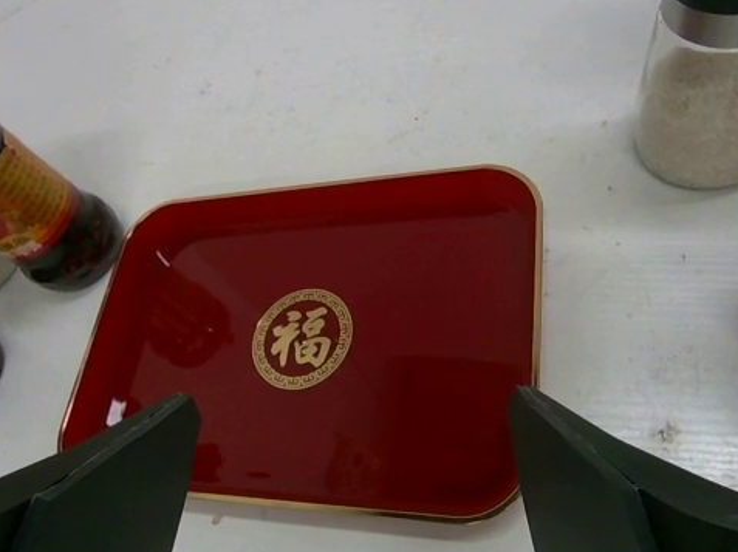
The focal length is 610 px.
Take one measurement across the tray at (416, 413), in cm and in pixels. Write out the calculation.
Real size ≈ 16.4 cm
Edges: (288, 503), (319, 186)
Size in the image = √((319 − 288)² + (503 − 186)²) = 319 px
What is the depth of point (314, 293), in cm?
31.8
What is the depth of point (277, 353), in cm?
30.9
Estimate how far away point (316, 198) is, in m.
0.329
